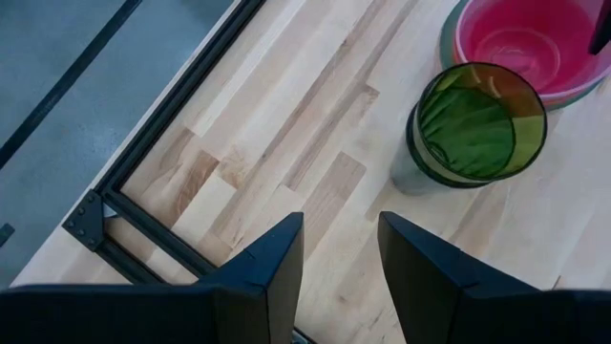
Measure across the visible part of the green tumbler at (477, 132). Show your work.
Physical size ≈ 9.3 cm
Edges: (456, 65), (493, 180)
Size in pixels = √((493 − 456)² + (180 − 65)²) = 121 px
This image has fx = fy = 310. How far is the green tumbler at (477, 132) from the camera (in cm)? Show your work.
Distance from the camera = focal length × physical size / size in pixels = 310 × 9.3 / 121 = 23.8 cm
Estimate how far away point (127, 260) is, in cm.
40.3
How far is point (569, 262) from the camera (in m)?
0.373
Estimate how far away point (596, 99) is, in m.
0.406
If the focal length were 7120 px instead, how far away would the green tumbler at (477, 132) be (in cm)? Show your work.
Distance from the camera = focal length × physical size / size in pixels = 7120 × 9.3 / 121 = 547.2 cm
